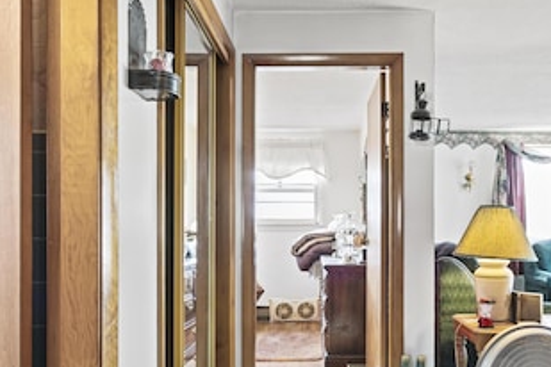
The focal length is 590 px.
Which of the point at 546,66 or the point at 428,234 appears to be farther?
the point at 546,66

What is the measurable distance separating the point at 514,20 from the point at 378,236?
1538 mm

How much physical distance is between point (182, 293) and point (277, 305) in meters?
4.80

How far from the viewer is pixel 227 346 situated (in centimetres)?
298

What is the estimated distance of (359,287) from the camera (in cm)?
457

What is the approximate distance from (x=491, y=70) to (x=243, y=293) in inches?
111

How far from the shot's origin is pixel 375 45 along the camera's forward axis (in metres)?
3.40

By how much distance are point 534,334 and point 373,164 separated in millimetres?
1652

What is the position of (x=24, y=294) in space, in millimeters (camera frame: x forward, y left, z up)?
(1144, 473, -215)

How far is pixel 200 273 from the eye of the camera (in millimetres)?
2824

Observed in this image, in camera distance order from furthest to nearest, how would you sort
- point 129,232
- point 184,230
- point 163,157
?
point 184,230 → point 163,157 → point 129,232

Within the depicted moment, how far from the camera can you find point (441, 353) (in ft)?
11.5

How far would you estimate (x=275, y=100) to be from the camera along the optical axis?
578 cm

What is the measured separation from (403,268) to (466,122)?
13.3 feet

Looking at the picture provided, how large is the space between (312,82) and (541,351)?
3.13m

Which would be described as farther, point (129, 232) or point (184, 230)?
point (184, 230)

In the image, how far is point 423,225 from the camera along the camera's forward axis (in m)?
3.21

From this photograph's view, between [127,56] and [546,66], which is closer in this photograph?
[127,56]

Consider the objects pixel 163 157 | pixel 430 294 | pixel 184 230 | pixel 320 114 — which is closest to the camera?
pixel 163 157

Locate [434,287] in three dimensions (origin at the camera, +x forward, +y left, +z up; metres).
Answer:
(3.31, -0.93, -0.61)

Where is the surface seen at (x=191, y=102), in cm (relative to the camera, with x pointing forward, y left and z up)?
(257, 34, 33)

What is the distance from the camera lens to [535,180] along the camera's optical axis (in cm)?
742

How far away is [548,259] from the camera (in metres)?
5.73
